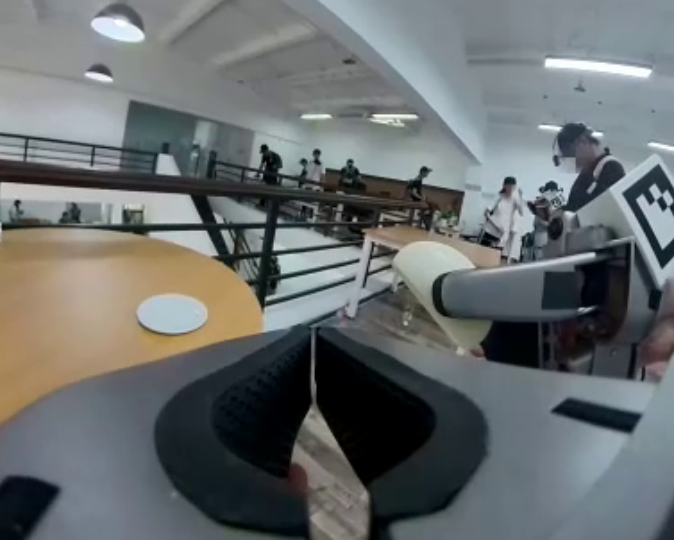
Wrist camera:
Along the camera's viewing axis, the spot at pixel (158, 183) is 0.96 m out.
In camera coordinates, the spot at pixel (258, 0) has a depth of 2.54 m.
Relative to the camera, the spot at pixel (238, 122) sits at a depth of 5.97 m.
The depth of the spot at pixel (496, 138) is 5.31 m.
